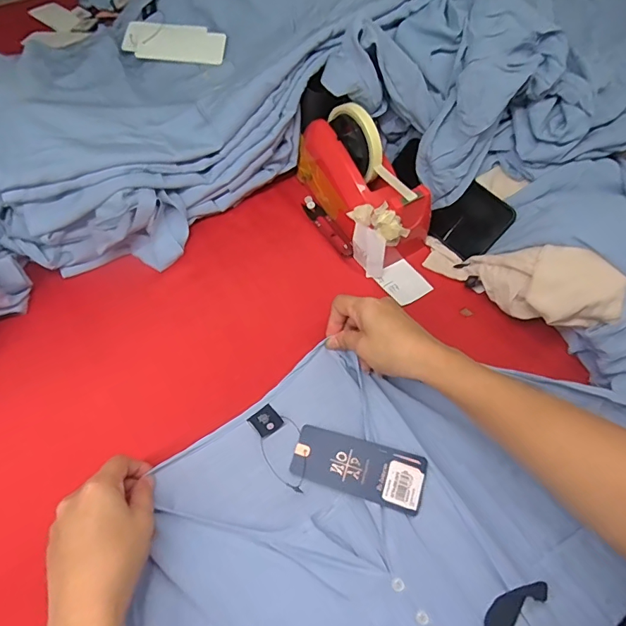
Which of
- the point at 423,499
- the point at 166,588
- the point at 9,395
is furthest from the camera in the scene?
the point at 9,395

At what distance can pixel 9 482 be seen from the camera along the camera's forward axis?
432 millimetres

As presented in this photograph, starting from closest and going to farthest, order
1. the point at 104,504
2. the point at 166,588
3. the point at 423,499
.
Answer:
the point at 104,504 < the point at 166,588 < the point at 423,499

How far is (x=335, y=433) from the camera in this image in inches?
16.67

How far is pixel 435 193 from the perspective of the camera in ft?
1.786

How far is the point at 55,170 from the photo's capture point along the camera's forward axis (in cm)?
46.1

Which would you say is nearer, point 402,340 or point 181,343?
point 402,340

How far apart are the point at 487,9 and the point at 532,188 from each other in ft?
0.659

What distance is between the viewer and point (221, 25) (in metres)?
0.606

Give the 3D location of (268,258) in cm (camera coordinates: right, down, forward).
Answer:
(-5.4, -6.5, 53.5)

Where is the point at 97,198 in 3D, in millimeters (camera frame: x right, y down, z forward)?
(-227, -121, 471)

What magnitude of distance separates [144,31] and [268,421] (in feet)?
1.877

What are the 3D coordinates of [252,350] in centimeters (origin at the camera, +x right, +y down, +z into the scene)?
(-6.7, 4.2, 49.4)

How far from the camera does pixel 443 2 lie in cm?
50.0

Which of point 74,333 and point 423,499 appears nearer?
point 423,499

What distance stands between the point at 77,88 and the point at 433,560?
64.8 cm

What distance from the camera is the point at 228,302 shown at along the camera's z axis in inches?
20.20

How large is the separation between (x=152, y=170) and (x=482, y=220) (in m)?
0.394

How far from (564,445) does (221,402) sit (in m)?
0.315

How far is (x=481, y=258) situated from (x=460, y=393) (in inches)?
7.65

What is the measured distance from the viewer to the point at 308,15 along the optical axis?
55.4 cm

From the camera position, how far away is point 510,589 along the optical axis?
1.216ft

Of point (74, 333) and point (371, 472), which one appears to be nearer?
point (371, 472)
